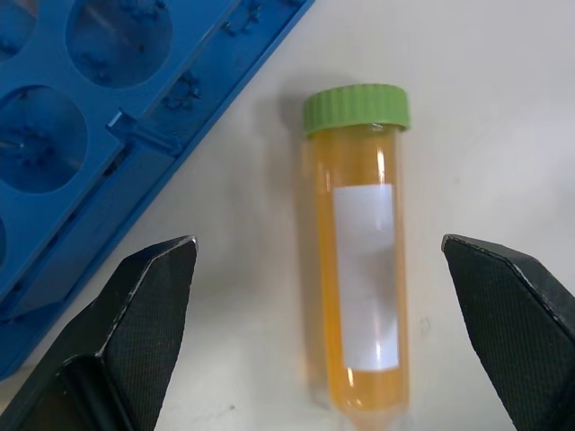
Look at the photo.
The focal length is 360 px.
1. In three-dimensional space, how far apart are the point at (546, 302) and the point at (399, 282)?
57 mm
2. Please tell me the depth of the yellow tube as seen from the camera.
114 mm
